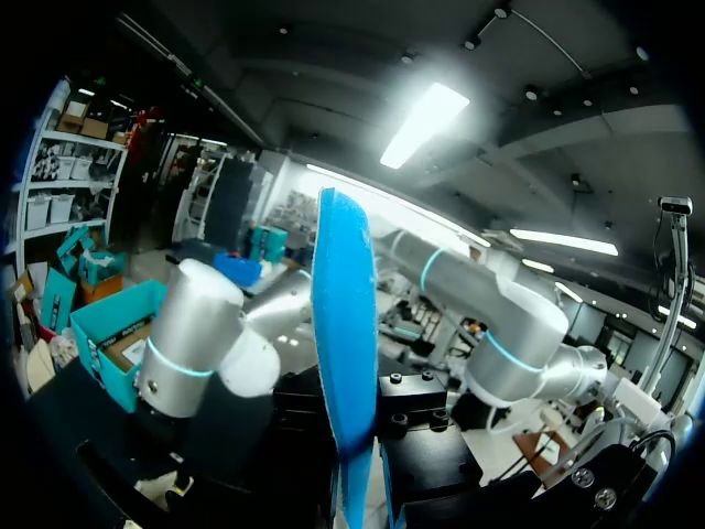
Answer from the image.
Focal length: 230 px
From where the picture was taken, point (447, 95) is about 1.25m away.
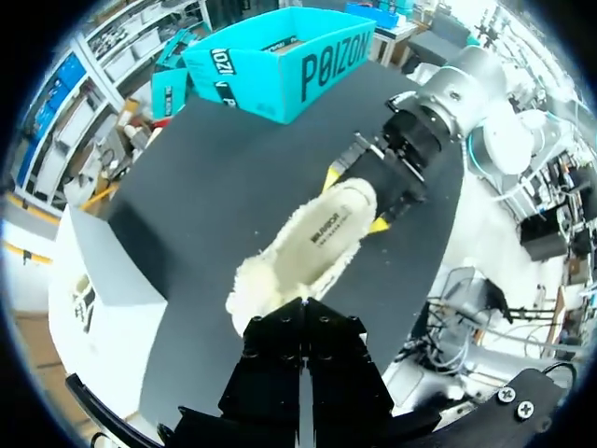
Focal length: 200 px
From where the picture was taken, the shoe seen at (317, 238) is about 0.26m away.
